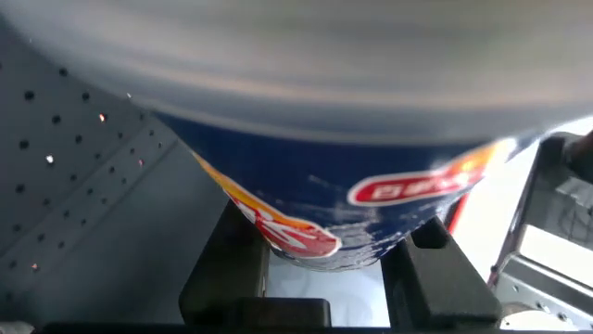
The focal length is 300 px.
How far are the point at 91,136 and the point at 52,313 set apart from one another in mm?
149

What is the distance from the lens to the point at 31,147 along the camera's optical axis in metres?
0.198

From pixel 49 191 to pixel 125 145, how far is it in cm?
6.7

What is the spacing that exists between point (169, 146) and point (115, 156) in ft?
0.206

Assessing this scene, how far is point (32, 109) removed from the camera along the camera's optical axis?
0.187m

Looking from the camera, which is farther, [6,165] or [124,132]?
[124,132]

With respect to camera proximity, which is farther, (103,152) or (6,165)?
(103,152)

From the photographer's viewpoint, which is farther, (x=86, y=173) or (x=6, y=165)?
(x=86, y=173)

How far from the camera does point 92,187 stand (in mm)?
258

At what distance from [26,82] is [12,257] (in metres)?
0.138

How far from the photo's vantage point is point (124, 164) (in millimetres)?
279

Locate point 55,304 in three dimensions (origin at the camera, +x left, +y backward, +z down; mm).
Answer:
(200, -247, 111)

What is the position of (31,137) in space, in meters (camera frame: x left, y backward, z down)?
(0.173, -0.195, -0.022)

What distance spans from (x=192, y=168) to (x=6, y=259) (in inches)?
6.23

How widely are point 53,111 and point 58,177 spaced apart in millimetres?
55

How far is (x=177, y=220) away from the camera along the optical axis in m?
0.292

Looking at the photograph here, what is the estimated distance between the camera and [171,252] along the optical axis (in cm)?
27.7

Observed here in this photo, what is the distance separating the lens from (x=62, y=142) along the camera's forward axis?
8.45 inches

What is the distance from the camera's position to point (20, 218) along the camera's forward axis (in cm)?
21.5

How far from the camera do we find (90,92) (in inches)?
8.41

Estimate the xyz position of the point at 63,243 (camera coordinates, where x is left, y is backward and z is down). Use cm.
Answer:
(20.2, -25.9, 6.3)
